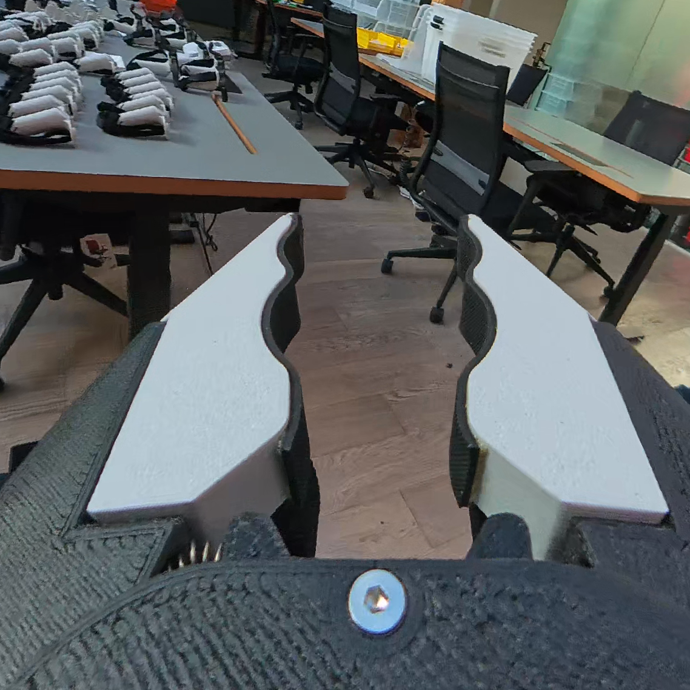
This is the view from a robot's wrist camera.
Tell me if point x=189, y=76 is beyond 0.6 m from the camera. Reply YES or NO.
YES.
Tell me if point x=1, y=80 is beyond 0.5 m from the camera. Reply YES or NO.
YES.
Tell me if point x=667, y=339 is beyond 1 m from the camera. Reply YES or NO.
YES.
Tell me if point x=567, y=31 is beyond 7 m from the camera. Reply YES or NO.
NO.
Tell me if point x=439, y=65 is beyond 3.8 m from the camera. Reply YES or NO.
NO.
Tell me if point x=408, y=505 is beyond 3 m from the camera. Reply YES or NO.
NO.
